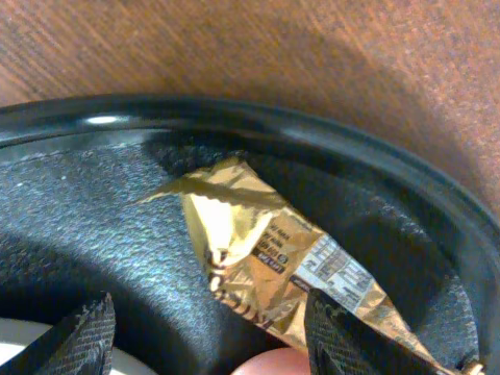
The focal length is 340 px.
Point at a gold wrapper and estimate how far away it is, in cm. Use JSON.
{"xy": [270, 256], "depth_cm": 10.9}
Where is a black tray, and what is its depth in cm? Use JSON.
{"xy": [16, 233], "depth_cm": 10.9}
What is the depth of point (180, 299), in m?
0.13
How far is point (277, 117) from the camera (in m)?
0.10
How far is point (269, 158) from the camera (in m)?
0.12
